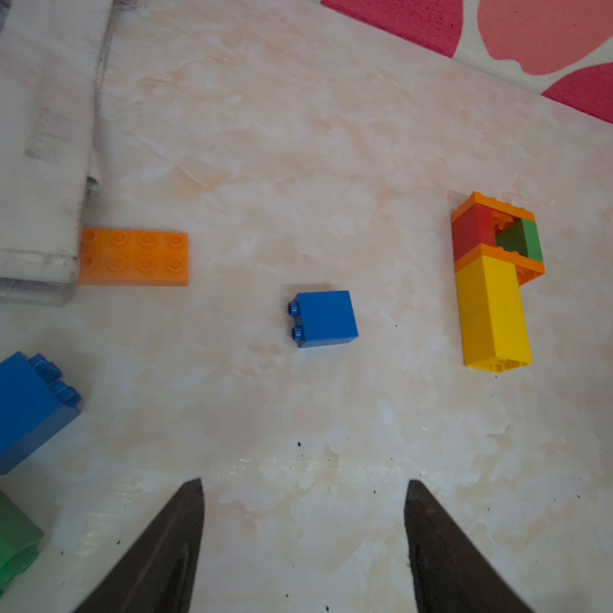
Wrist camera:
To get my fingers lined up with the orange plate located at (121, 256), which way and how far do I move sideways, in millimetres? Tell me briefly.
Roughly 109 mm to the left.
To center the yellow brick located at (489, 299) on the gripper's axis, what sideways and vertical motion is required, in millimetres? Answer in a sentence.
It's 139 mm to the right and 27 mm down in the gripper's frame.
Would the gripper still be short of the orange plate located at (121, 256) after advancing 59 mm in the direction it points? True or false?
True
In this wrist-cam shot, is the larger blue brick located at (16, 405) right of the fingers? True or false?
False
